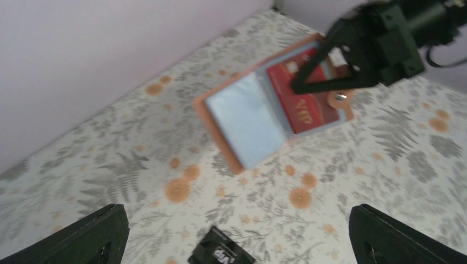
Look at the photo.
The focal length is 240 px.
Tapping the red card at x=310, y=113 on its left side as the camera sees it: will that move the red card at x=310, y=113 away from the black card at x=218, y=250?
Yes.
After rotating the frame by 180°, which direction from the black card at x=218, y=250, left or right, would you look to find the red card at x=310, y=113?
Left.
